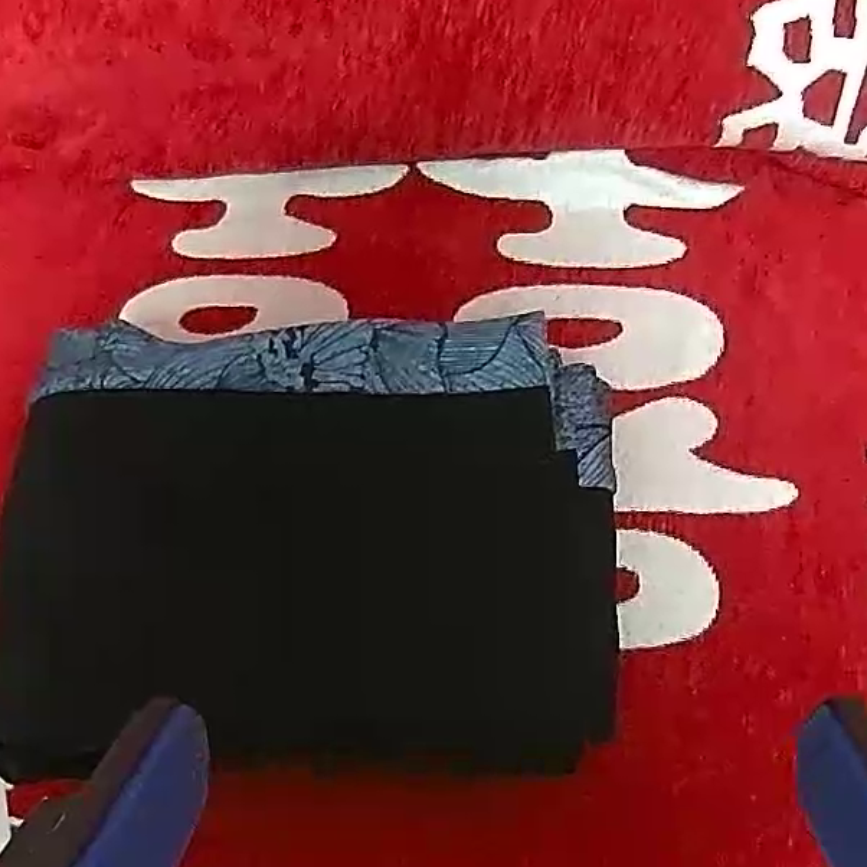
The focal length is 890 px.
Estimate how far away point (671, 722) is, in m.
0.393
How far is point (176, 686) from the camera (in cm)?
34.4
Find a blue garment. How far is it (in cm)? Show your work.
Pixel: (307, 365)
Opposite edges: (294, 325), (299, 762)
Span in the image = √((299 − 294)² + (762 − 325)²) = 437 px
Actual span ≈ 18.6 cm
Depth = focal length × actual span ÷ span in the image = 890 × 18.6 ÷ 437 = 37.9 cm
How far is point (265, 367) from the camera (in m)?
0.379
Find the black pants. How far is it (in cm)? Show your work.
Pixel: (307, 588)
Opposite edges: (295, 325), (300, 763)
Span in the image = √((300 − 295)² + (763 − 325)²) = 438 px
Actual span ≈ 18.7 cm
Depth = focal length × actual span ÷ span in the image = 890 × 18.7 ÷ 438 = 38.0 cm
